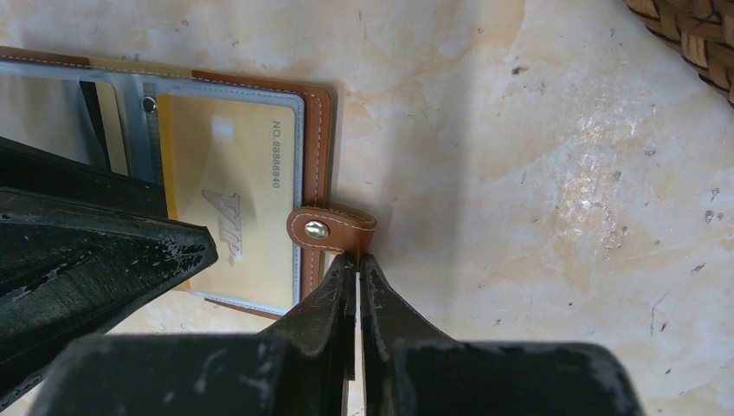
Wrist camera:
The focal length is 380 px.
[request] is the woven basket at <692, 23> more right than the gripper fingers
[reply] yes
